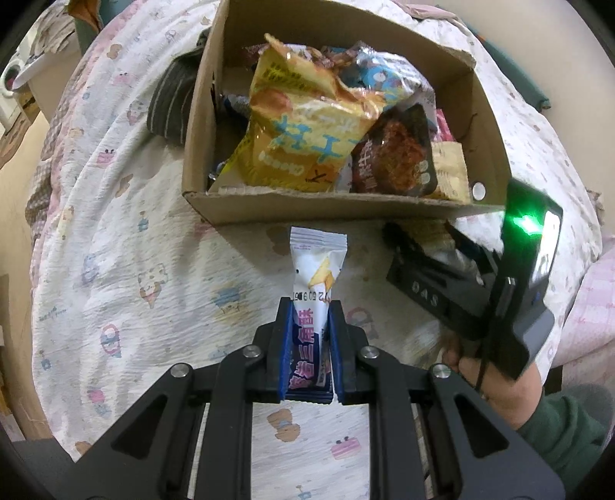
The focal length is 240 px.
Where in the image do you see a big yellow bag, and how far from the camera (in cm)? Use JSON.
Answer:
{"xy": [303, 127], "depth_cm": 9.7}

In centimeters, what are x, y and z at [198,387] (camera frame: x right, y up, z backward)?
(-3.6, -4.6, -6.0)

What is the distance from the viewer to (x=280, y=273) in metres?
0.173

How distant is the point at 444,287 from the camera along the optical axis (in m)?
0.130

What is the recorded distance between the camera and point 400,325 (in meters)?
0.181

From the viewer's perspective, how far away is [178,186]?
0.572 ft

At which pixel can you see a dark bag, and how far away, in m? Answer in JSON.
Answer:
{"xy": [395, 154], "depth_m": 0.140}

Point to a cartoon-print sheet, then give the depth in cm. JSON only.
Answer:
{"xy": [127, 246], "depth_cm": 14.9}

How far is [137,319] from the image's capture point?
135 mm

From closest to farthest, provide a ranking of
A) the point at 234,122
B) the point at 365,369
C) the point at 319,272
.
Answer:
the point at 365,369 → the point at 319,272 → the point at 234,122

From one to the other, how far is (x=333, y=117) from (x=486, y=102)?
228 millimetres

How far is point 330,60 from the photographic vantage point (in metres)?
0.144

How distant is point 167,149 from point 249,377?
0.217 meters

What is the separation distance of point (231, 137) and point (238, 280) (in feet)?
0.376

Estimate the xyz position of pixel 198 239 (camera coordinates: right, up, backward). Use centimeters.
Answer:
(-8.3, 0.5, -16.5)

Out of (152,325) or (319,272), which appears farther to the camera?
(152,325)

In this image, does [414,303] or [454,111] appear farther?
[454,111]

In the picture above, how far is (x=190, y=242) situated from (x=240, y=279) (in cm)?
4.8

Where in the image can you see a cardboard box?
(334, 203)

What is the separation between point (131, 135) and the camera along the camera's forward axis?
16.7cm

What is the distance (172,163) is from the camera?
0.182 meters
